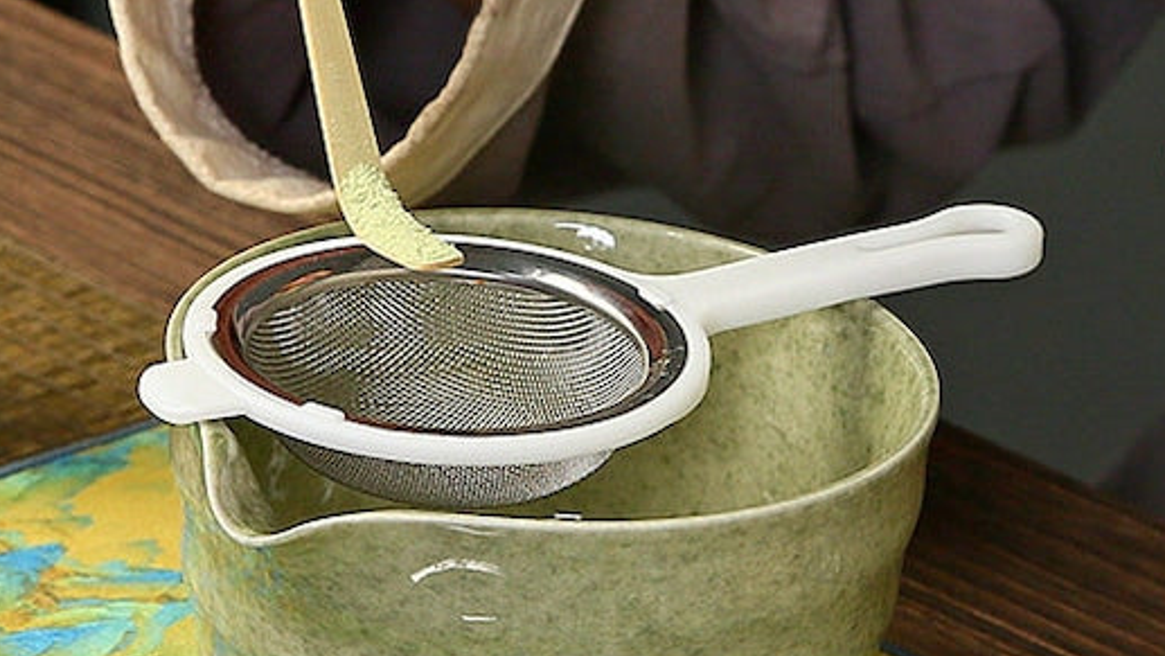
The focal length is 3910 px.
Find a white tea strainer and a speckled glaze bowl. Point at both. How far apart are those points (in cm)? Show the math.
White tea strainer: at (512, 348), depth ≈ 68.5 cm
Speckled glaze bowl: at (582, 582), depth ≈ 60.1 cm
Gap in the image plane ≈ 3.4 cm
Depth gap = 68.5 - 60.1 = 8.4 cm
Total distance = √(gap in the image plane² + depth gap²) = √(3.4² + 8.4²) = 9.1 cm
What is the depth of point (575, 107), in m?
0.94
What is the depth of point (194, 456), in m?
0.62
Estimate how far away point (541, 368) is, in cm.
67.8
